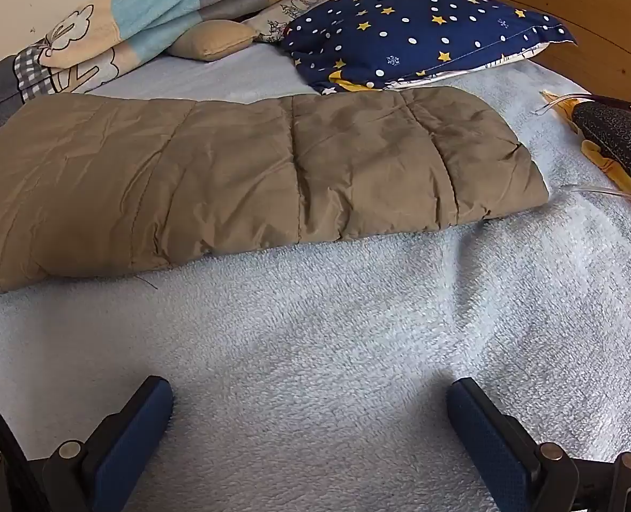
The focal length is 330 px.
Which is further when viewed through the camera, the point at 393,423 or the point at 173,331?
the point at 173,331

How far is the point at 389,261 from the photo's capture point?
133 mm

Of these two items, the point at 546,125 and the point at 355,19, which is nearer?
the point at 546,125

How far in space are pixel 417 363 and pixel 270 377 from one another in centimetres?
4.8

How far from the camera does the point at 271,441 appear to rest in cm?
8.5

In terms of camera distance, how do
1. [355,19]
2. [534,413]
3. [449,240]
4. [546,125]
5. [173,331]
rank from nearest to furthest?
[534,413] → [173,331] → [449,240] → [546,125] → [355,19]

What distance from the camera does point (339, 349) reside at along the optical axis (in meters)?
0.11

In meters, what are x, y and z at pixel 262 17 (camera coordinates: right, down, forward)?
(-0.085, -0.402, 0.442)

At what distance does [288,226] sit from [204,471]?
0.10 meters

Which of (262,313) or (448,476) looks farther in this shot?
(262,313)

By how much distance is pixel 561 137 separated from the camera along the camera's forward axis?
21.4 cm

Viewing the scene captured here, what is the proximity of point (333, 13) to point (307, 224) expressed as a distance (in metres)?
0.35

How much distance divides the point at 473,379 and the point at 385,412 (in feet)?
0.10

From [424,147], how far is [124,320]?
0.16 metres

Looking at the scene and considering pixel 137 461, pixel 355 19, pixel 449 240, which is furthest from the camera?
pixel 355 19

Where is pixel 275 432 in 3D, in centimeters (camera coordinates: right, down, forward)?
(-1.2, 5.1, 8.6)

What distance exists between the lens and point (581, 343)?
0.10 meters

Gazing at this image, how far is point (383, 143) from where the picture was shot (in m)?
0.16

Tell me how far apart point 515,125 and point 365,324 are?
0.746 ft

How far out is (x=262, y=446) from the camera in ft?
0.27

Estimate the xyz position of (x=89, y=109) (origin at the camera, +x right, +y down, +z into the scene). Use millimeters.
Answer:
(-166, -114, 185)

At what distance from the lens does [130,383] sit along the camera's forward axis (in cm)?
9.6

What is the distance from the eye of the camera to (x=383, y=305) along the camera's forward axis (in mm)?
118
